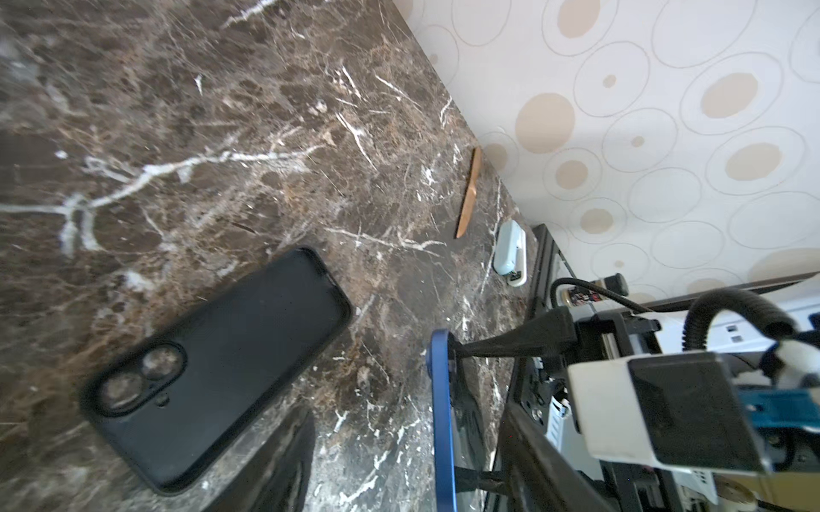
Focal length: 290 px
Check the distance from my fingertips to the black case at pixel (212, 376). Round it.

6 inches.

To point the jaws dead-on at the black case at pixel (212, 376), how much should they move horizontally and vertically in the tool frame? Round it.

Left 5 inches; down 2 inches.

